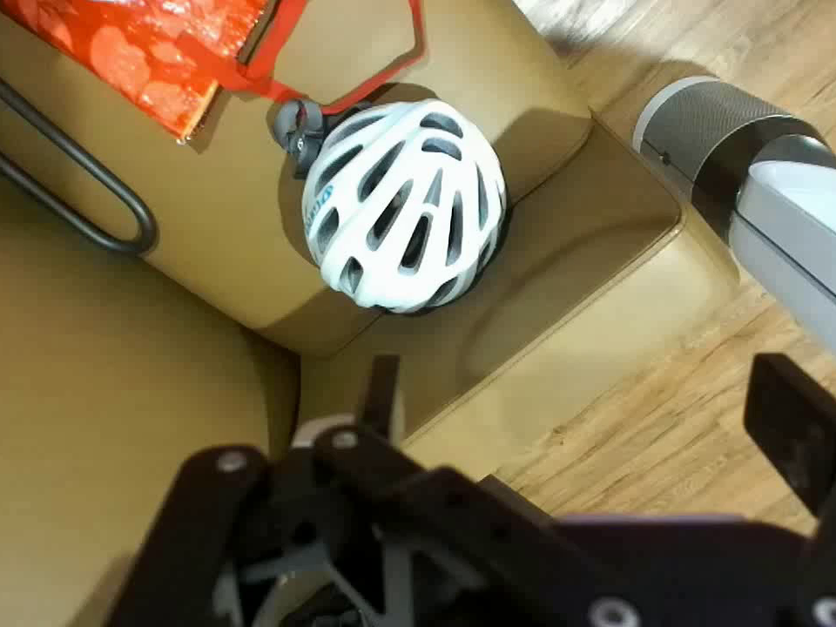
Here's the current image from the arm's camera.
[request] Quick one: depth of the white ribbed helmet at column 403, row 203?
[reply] Along the camera's viewing axis, the white ribbed helmet at column 403, row 203 is 24 inches out.
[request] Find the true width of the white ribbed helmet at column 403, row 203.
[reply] The span of the white ribbed helmet at column 403, row 203 from edge to edge is 8 inches.
